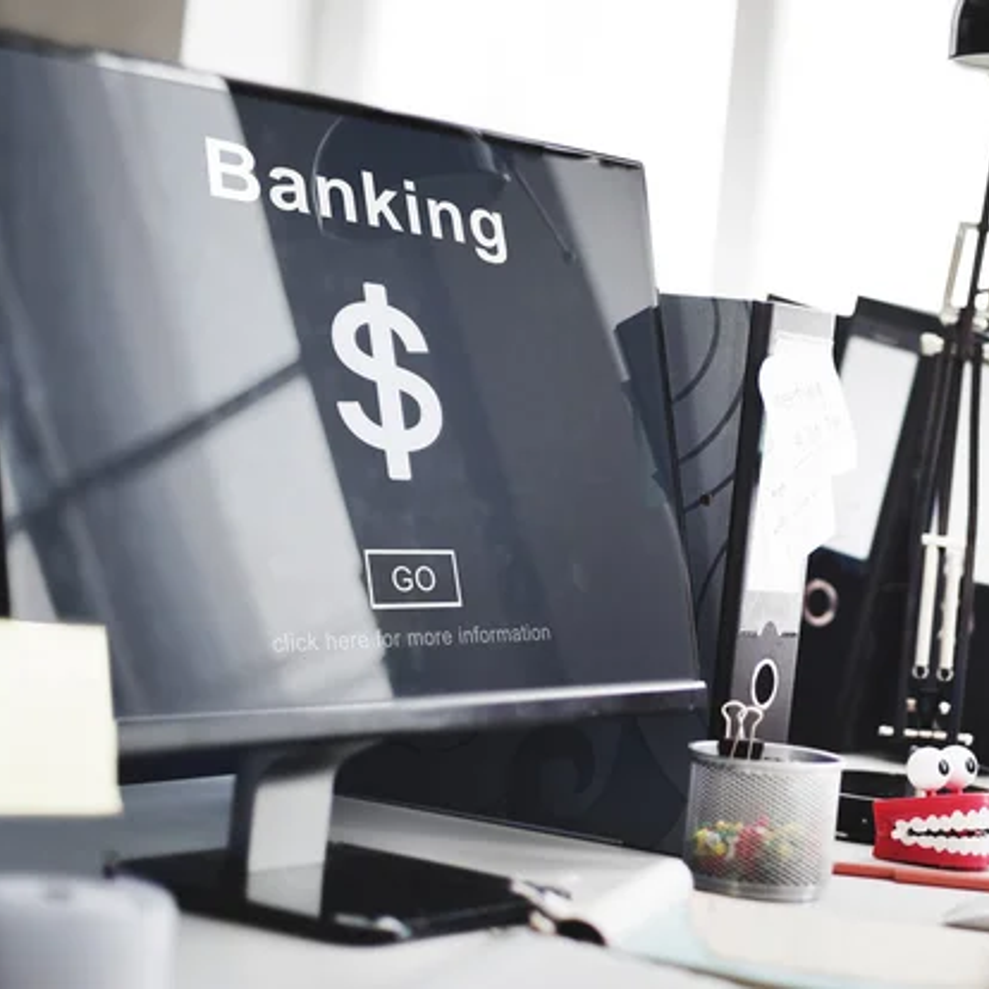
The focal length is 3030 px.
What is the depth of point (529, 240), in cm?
162.0
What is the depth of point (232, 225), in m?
1.436
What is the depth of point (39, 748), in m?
1.235
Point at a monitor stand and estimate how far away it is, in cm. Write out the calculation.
Position in the image: (321, 868)
Opposite edges: (111, 863), (526, 916)
Span in the image = sqrt((526 - 111)**2 + (916 - 863)**2) = 418 px
Actual span ~ 19.6 cm
Depth = focal length * actual span / span in the image = 3030 * 19.6 / 418 = 142.1 cm
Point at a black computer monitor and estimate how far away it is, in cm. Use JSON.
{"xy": [311, 435], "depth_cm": 144.5}
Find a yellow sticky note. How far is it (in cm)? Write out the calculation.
Position in the image: (44, 720)
Opposite edges: (25, 622), (63, 815)
Span in the image = sqrt((63 - 25)**2 + (815 - 622)**2) = 197 px
Actual span ~ 8.1 cm
Depth = focal length * actual span / span in the image = 3030 * 8.1 / 197 = 124.6 cm
